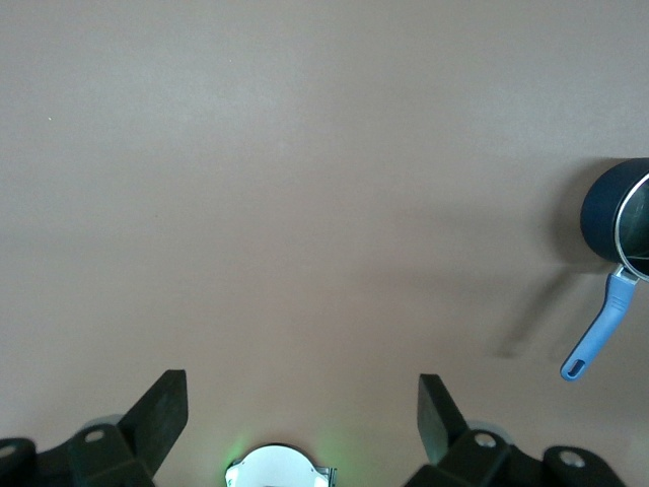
1. How far off is pixel [55, 114] from whoever took this picture?
Around 22.9 in.
2. What's the distance from my viewpoint to pixel [151, 70]?
Around 22.2 in.
3. which is nearer, pixel [136, 32] or pixel [531, 394]
Pixel [136, 32].
4. Is pixel [423, 404] or pixel [562, 252] the nearer one?
Pixel [423, 404].
